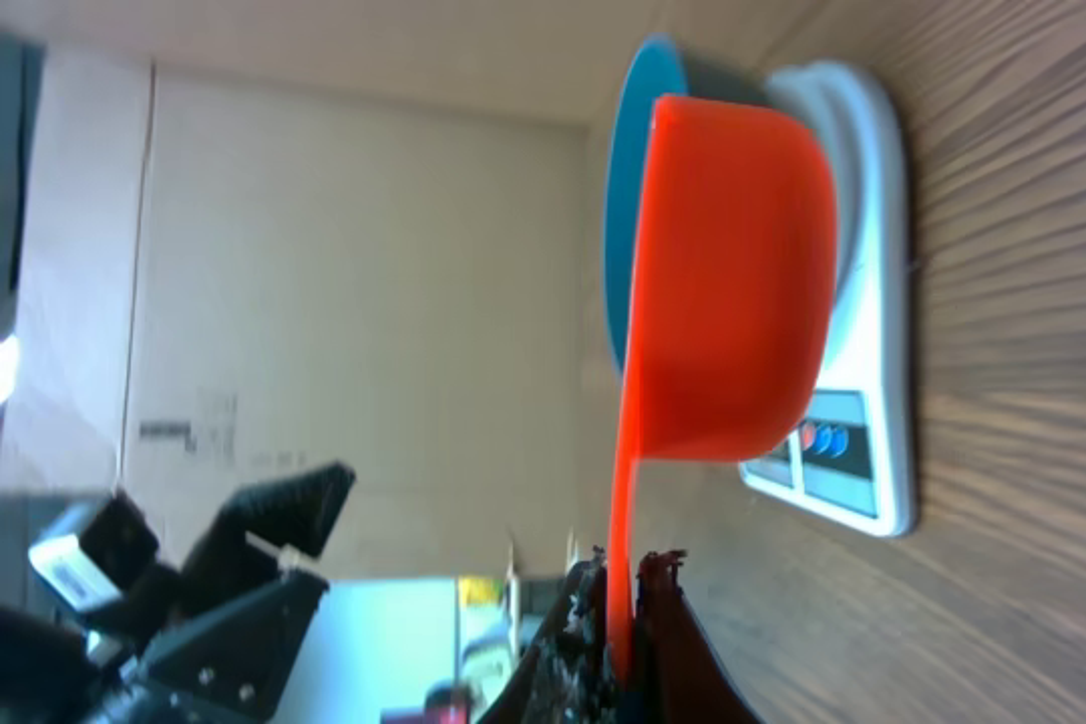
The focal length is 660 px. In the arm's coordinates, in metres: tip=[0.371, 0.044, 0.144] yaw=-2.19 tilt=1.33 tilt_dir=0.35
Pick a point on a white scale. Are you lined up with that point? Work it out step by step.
White scale: at (837, 469)
Spot straight below the gripper: right of the image
Gap right in the image ≈ -0.169 m
Gap up in the image ≈ 0.016 m
Image right, in the arm's axes = (cos(yaw), sin(yaw)) = (cos(-2.19), sin(-2.19)) = (-0.580, -0.814)
Image up, in the arm's axes = (-sin(yaw), cos(yaw)) = (0.814, -0.580)
Move = gap right × image right + gap up × image up = -0.169 × (-0.580, -0.814) + 0.016 × (0.814, -0.580) = (0.111, 0.128) m
Target = tip + move = (0.371, 0.044) + (0.111, 0.128) = (0.482, 0.172) m
Distance to move = √(0.111² + 0.128²) = 0.169 m
Lined up (within 0.02 m)? 0.169 ≥ 0.02, so no
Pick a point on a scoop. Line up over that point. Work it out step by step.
Scoop: at (735, 240)
Spot straight below the gripper: right of the image
Gap right in the image ≈ 0.014 m (measured in the arm's xy plane; from this camera angle, the point appears left of the landing spot)
Gap up in the image ≈ 0.051 m
Image right, in the arm's axes = (cos(yaw), sin(yaw)) = (cos(-2.19), sin(-2.19)) = (-0.580, -0.814)
Image up, in the arm's axes = (-sin(yaw), cos(yaw)) = (0.814, -0.580)
Move = gap right × image right + gap up × image up = 0.014 × (-0.580, -0.814) + 0.051 × (0.814, -0.580) = (0.033, -0.041) m
Target = tip + move = (0.371, 0.044) + (0.033, -0.041) = (0.404, 0.003) m
Distance to move = √(0.033² + (-0.041)²) = 0.053 m
Already lined up (within 0.02 m)? 0.053 ≥ 0.02, so no
